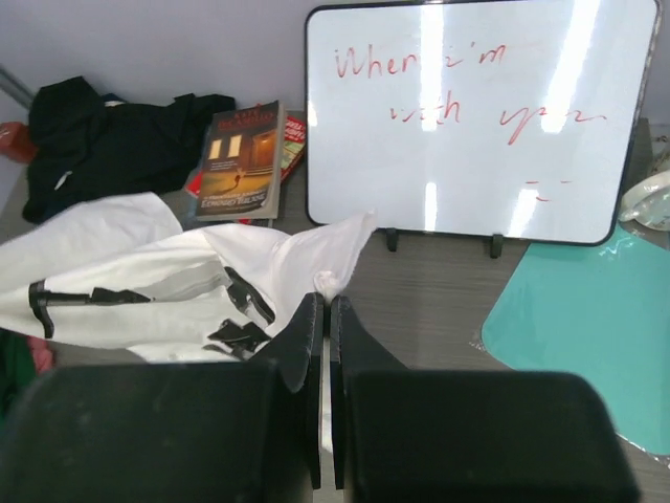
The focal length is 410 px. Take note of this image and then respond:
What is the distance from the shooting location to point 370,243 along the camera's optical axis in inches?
24.36

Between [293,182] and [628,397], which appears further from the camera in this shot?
[293,182]

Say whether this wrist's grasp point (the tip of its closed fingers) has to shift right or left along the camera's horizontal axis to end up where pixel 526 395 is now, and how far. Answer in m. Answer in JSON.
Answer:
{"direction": "right", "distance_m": 0.018}

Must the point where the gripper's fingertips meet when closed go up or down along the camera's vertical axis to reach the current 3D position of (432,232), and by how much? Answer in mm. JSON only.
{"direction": "up", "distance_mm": 45}

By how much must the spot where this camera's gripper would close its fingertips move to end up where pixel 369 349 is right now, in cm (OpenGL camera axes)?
(1.0, -0.4, 5.9)

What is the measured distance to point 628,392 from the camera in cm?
49.2

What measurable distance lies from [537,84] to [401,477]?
57.2 centimetres

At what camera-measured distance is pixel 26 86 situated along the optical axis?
0.779 m

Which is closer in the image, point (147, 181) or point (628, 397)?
point (628, 397)

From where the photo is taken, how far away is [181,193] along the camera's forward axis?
706 mm

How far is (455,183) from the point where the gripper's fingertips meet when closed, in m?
0.451

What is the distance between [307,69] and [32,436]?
0.590 m

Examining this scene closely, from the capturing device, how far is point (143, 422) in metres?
0.032

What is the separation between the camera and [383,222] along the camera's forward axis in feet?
1.947

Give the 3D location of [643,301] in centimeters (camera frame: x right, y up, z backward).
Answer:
(39.7, -6.5, -52.6)

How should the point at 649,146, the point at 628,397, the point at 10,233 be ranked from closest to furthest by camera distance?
1. the point at 628,397
2. the point at 649,146
3. the point at 10,233

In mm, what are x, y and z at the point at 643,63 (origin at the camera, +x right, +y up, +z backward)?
(354, 216, -468)

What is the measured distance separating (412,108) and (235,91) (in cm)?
34.2

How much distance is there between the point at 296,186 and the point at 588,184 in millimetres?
418

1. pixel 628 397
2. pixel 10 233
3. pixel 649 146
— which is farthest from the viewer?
pixel 10 233

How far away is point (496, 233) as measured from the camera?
1.836 ft

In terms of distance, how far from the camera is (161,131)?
68.7 centimetres

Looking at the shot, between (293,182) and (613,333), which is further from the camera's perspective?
(293,182)

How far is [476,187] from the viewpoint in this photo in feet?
1.804

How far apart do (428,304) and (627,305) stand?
0.254m

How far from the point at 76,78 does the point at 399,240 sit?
2.008 ft

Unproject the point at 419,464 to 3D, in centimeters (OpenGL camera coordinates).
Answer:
(0.6, -1.6, -3.0)
